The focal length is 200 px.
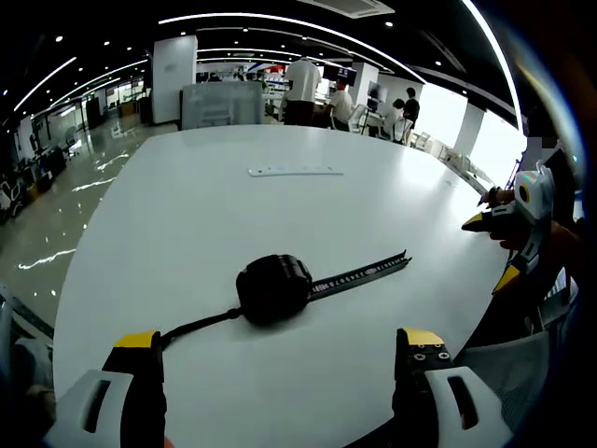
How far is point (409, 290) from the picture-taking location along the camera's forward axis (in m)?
0.279

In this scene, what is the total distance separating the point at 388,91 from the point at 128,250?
6192 millimetres

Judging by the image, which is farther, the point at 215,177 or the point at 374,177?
the point at 374,177

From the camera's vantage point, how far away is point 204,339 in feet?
0.664

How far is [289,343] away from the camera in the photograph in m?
0.214

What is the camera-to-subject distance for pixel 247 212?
37.2 centimetres

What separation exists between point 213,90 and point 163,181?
2.908ft

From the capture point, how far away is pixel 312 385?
0.583 ft

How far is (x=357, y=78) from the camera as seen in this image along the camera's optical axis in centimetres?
353.8

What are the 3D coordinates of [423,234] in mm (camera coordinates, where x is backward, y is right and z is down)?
(-391, 318, -2)

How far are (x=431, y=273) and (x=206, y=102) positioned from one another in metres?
1.325

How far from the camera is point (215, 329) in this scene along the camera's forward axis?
8.45 inches

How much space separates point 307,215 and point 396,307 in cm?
23.6

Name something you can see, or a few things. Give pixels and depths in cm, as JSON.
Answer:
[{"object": "black strap", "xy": [196, 323], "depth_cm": 21.3}, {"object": "tape measure", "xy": [272, 287], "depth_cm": 19.7}]

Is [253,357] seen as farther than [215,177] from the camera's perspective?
No

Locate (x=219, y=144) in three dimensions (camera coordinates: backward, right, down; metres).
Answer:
(-0.628, -0.246, -0.327)

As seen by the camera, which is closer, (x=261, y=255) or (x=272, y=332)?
(x=272, y=332)

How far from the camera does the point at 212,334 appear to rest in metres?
0.208
